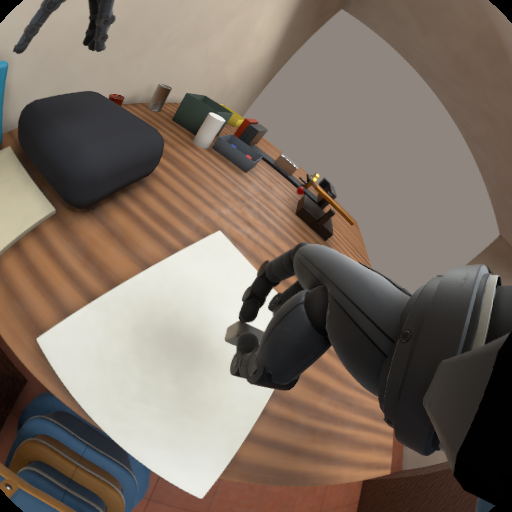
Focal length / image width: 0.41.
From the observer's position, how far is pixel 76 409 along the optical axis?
5.36 inches

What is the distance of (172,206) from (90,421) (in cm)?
44.1

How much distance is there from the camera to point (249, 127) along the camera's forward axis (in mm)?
872

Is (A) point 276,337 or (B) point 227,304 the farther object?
(B) point 227,304

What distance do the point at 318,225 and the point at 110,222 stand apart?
74.0 centimetres

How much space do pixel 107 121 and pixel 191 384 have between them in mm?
483

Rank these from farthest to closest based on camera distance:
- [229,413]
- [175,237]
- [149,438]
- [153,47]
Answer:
[153,47]
[175,237]
[229,413]
[149,438]

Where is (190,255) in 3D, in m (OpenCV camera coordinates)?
(-0.123, -0.001, 0.380)

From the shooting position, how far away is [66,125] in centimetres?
20.1

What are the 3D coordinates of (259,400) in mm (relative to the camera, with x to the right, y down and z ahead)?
(6, 236, 284)

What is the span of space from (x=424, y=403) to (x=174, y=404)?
0.29m

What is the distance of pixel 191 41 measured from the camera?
0.55m

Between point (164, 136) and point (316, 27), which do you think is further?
point (316, 27)

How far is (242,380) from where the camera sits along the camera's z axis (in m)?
0.29

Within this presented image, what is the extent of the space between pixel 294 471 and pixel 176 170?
76.3 centimetres

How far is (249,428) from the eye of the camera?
24.3 centimetres

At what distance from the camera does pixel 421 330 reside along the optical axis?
0.124 feet

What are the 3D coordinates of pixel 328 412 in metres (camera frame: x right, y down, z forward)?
(0.162, 0.349, 0.354)

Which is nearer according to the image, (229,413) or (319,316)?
(319,316)

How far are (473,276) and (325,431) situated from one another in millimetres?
475

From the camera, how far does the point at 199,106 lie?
2.173ft

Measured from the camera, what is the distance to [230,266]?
427mm

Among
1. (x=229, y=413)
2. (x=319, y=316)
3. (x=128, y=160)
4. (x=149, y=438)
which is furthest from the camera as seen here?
(x=128, y=160)
